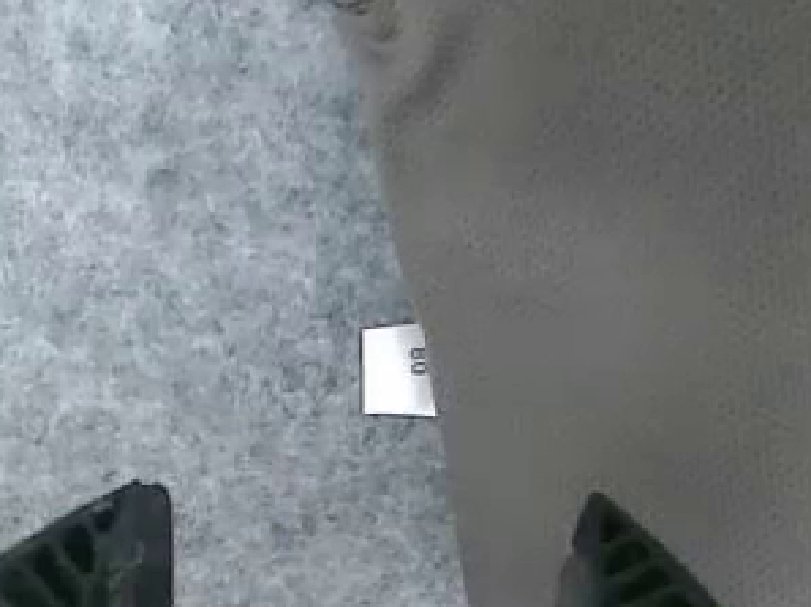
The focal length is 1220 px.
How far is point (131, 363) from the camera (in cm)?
22.0
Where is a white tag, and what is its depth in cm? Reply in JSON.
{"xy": [398, 371], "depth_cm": 19.5}
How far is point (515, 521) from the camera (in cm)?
20.0
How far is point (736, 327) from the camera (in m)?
0.173
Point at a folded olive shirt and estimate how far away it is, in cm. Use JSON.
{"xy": [665, 210], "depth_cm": 17.0}
